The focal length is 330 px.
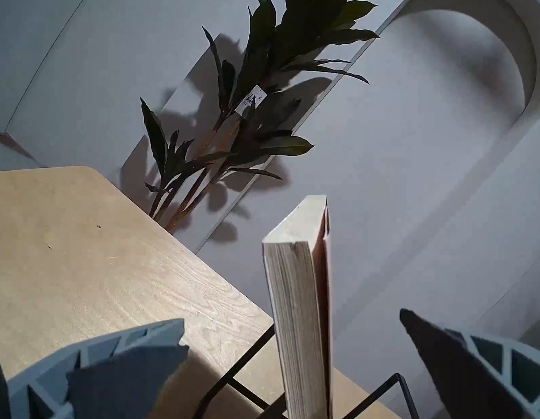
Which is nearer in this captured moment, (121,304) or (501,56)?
(121,304)

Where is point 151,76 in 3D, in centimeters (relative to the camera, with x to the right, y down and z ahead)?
(-57.6, -64.4, 160.3)

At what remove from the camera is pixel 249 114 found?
1261mm

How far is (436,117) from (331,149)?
53.7 centimetres

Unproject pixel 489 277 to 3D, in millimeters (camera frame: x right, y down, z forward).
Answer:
(1047, 320, 1418)

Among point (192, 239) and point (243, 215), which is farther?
point (243, 215)

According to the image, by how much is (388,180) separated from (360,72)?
0.533m

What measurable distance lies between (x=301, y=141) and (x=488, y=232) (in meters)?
0.957

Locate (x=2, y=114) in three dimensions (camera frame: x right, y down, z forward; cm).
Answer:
(-147.8, -53.0, 168.6)

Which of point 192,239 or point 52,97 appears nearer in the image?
point 192,239

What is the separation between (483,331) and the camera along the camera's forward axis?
1.658 m

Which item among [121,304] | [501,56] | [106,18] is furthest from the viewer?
[106,18]

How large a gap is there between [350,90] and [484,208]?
831 millimetres

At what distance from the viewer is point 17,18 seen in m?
1.459

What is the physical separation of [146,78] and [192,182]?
598mm

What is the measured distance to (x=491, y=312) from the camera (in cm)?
163.5

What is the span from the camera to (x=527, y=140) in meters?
1.298

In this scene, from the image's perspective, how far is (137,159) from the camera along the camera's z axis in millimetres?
1500

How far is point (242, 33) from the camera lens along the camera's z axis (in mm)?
1366

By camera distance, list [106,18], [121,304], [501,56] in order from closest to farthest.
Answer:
[121,304] → [501,56] → [106,18]

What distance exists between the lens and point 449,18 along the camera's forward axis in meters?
1.428

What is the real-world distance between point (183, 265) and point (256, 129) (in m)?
0.978

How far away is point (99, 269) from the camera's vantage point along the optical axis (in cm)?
33.7
